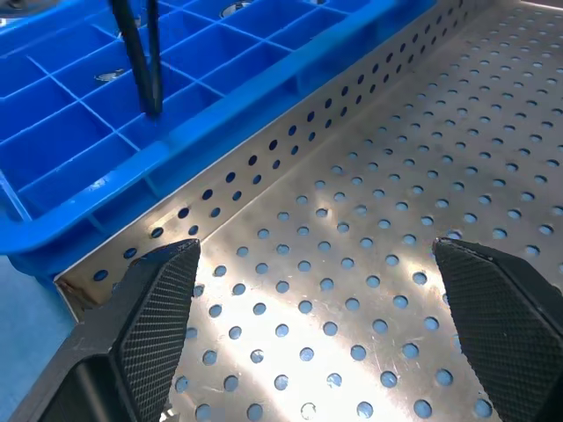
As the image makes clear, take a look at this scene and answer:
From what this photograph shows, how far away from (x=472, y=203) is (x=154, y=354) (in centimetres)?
19.3

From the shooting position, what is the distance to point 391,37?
241 mm

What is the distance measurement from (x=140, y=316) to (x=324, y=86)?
0.606 feet

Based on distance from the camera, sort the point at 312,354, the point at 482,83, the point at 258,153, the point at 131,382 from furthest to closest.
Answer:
1. the point at 482,83
2. the point at 258,153
3. the point at 312,354
4. the point at 131,382

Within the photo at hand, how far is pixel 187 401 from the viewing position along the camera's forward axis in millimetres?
155

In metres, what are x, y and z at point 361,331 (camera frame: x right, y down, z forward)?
(0.041, 0.058, 0.166)

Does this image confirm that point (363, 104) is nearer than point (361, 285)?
No

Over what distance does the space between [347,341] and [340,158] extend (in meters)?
0.121

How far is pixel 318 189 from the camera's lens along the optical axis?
0.222 m

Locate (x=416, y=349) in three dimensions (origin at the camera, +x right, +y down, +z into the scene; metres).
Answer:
(0.065, 0.064, 0.158)

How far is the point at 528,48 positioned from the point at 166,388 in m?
0.342

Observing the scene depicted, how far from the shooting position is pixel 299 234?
0.203 m

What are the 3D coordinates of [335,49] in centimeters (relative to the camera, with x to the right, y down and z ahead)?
(3.7, -9.8, 21.2)

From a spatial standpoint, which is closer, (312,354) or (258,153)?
(312,354)

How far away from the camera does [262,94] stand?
0.603 feet

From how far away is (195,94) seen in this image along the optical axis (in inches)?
9.06

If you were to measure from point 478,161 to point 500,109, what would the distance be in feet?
0.181

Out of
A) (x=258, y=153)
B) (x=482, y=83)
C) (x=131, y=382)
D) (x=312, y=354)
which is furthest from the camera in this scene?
(x=482, y=83)

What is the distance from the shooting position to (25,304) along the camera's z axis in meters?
0.187

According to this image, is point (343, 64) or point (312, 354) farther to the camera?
point (343, 64)

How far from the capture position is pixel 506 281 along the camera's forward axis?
71 millimetres

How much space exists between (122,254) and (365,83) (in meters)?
0.193

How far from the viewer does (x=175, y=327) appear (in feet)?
0.265
